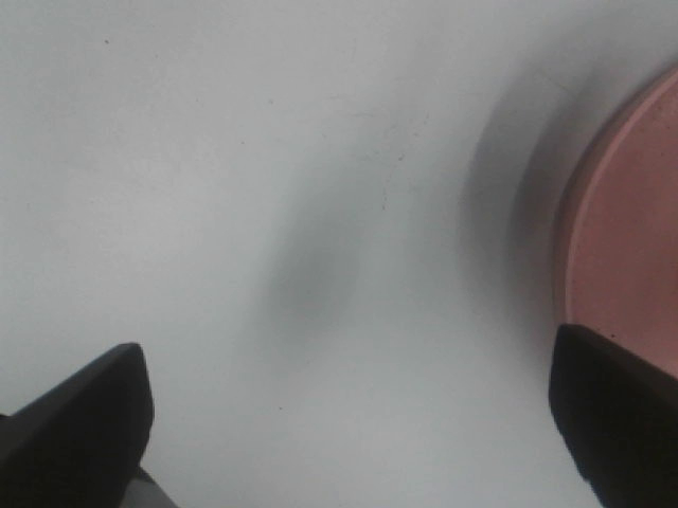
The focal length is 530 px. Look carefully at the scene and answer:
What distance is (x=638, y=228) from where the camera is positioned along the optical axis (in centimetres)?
22.0

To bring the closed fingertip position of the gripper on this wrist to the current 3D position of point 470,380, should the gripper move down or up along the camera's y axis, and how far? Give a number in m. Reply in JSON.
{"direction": "down", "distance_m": 0.031}

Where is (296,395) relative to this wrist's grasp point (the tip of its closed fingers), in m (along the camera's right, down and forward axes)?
(-0.018, 0.036, 0.101)

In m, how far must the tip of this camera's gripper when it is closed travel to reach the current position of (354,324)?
0.099

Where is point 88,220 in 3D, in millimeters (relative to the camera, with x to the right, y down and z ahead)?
(-96, -5, 205)

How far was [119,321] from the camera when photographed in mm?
214

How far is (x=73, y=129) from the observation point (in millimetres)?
200

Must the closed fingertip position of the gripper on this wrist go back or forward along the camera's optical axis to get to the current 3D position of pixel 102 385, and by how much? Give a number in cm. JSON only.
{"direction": "back", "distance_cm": 2.1}

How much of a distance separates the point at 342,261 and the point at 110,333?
0.319 ft

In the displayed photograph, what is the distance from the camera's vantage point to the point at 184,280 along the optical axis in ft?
0.702

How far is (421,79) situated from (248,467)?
0.174m

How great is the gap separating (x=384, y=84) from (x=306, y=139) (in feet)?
0.121

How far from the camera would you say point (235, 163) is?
0.207 meters

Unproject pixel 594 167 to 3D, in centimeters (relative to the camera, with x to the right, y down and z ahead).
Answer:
(10.2, -2.7, 21.4)

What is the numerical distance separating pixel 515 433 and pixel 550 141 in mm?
126

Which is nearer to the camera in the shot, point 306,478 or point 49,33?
point 49,33

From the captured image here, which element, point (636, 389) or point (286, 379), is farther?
point (286, 379)

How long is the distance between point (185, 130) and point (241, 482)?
14.6 cm

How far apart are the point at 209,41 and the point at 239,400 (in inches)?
5.62

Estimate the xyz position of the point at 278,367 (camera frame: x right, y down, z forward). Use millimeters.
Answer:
(-25, 55, 219)

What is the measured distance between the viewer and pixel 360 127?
20.9 cm

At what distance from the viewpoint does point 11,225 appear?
0.202m

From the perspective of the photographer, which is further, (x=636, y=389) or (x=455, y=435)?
(x=455, y=435)

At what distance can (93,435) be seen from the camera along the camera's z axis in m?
0.097

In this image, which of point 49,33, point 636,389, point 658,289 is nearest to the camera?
point 636,389

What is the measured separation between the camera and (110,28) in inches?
7.73

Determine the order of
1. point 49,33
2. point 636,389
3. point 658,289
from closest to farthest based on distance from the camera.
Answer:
point 636,389 → point 49,33 → point 658,289
